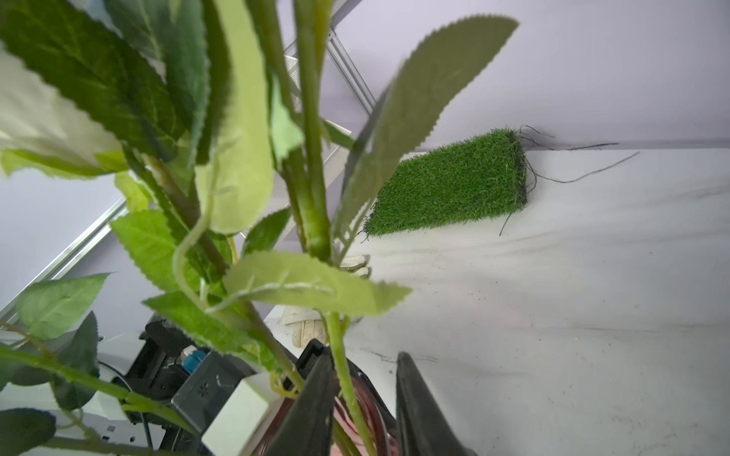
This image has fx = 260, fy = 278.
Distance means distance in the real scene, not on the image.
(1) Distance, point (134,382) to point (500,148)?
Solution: 56.6 centimetres
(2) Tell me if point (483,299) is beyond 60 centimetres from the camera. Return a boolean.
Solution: false
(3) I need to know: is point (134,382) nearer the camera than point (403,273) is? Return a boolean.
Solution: true
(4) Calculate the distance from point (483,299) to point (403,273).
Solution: 15.2 centimetres
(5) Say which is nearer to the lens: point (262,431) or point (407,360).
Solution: point (407,360)
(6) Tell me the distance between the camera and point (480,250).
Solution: 41.5 centimetres
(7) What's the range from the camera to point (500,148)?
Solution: 44.1 centimetres
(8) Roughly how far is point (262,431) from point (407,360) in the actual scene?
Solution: 11.7 centimetres
